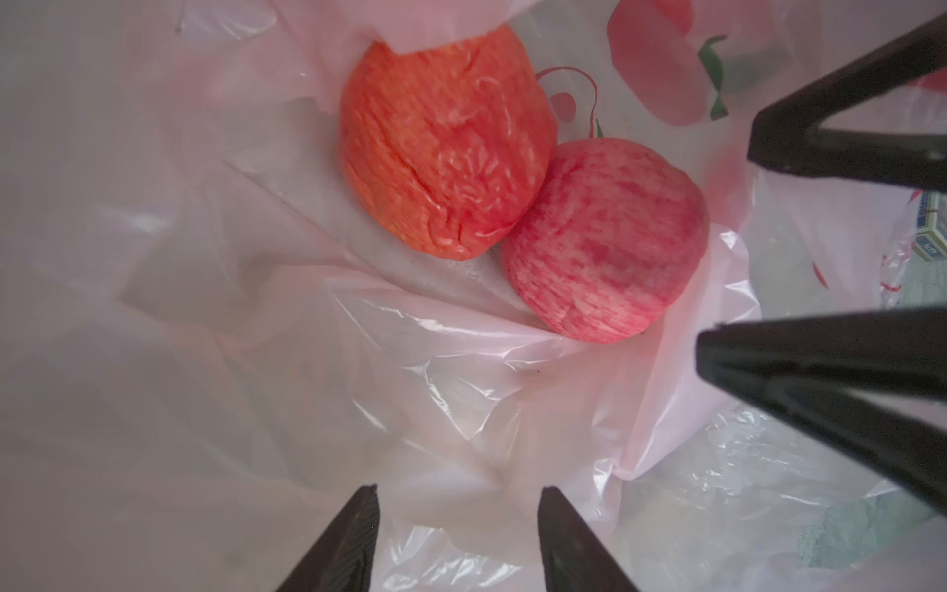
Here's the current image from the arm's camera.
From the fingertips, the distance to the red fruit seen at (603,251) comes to 91 millimetres.
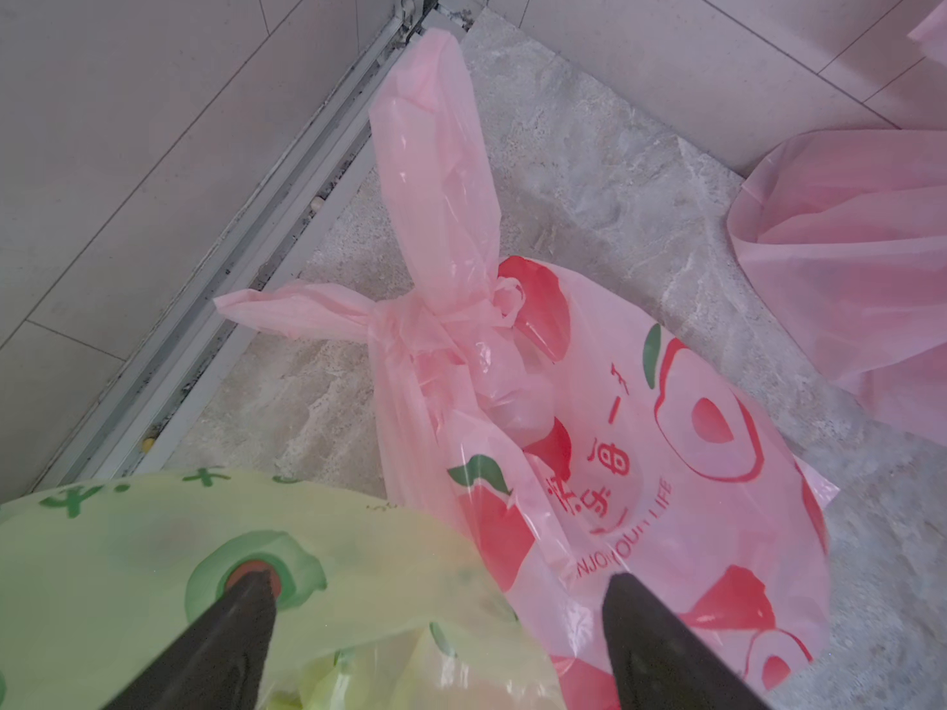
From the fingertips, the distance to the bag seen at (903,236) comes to 304 millimetres.
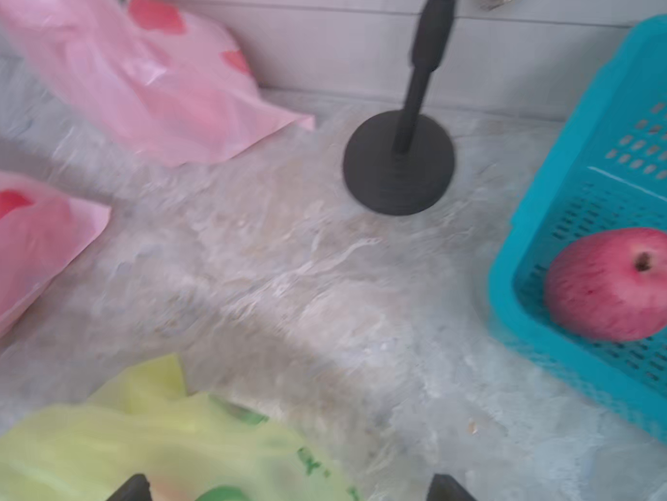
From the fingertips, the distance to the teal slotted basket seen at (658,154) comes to 411 millimetres.
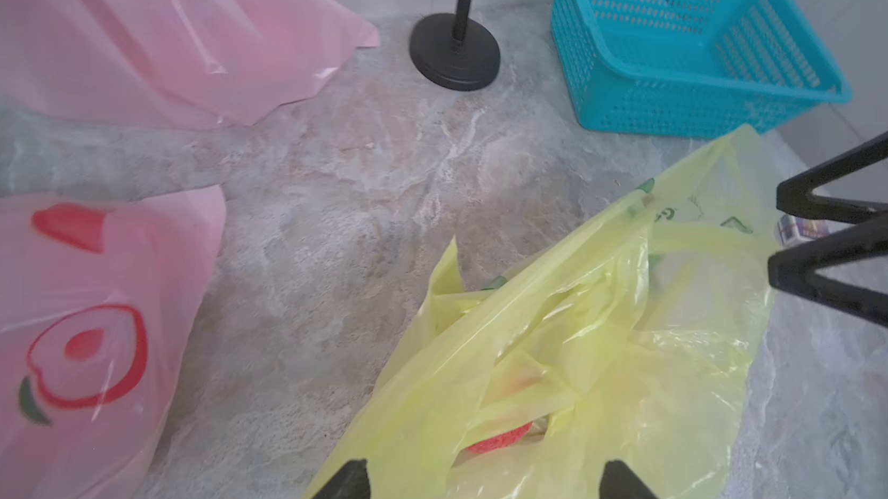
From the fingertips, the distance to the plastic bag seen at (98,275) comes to 225 millimetres.
